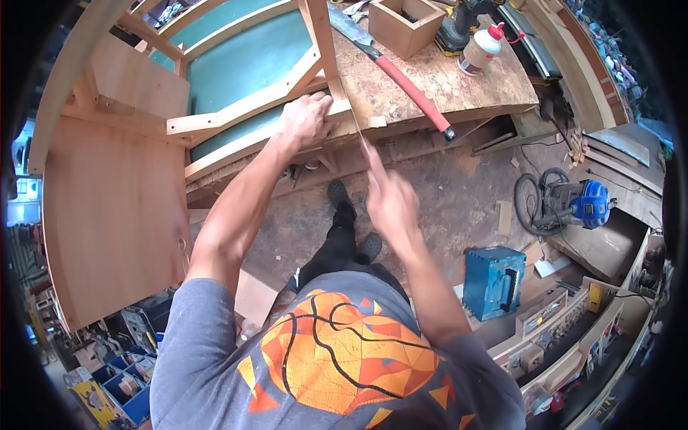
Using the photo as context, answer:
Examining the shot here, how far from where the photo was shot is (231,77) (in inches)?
17.47

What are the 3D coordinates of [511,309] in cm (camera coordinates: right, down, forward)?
(101.7, 59.7, 94.8)

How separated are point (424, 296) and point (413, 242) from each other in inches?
3.79

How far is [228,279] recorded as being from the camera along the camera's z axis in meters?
0.233

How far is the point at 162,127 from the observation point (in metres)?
0.315

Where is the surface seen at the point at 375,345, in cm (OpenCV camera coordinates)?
(3.8, 16.2, 22.9)

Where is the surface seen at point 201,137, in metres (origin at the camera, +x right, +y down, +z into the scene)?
(-0.331, -0.170, 0.414)

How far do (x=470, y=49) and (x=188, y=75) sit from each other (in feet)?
2.583

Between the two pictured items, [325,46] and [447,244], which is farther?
[447,244]

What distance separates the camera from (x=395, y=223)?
1.105 feet

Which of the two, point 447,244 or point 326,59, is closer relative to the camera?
point 326,59

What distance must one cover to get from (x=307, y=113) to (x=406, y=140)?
0.791m

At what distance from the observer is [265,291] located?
111.4cm

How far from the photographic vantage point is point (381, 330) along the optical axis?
267 mm

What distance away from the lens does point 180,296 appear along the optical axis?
0.184 metres

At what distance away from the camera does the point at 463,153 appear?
1243 mm

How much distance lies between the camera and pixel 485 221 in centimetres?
126.9

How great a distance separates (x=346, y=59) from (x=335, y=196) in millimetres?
887

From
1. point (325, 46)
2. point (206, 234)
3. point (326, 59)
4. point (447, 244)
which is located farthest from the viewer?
point (447, 244)

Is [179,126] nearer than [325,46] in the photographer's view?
No

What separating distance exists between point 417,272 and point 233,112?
490mm

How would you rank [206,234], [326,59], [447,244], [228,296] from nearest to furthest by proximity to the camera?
1. [228,296]
2. [206,234]
3. [326,59]
4. [447,244]

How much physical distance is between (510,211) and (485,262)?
21.69 inches
